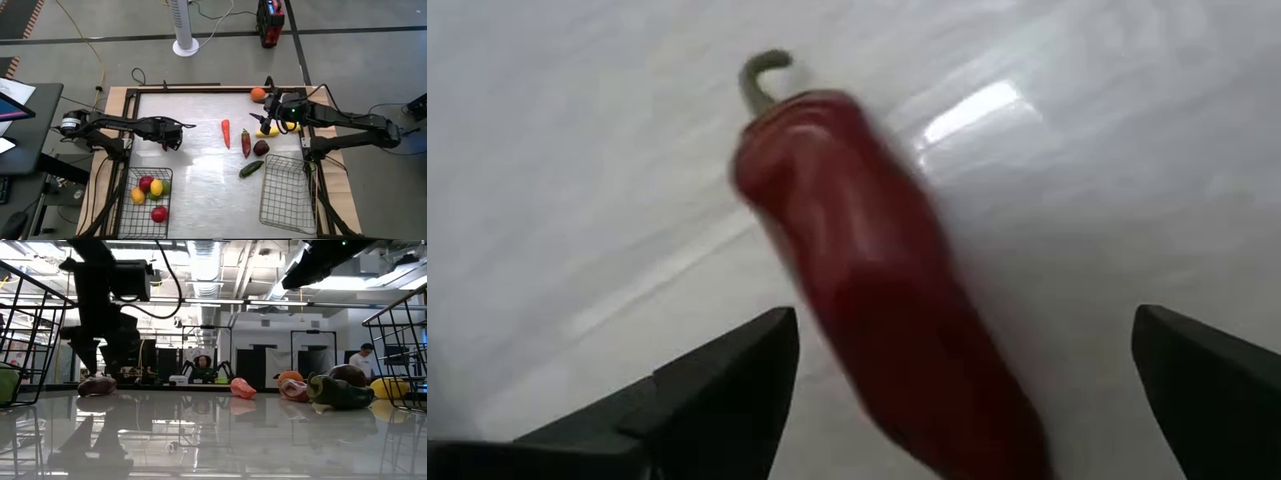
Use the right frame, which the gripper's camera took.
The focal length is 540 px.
What lateral offset do the fingertips have to make up to be aligned with the dark red pepper @ x=884, y=296?
Relative to the jaws, the side-to-side position of the dark red pepper @ x=884, y=296 is 0.7 inches left.

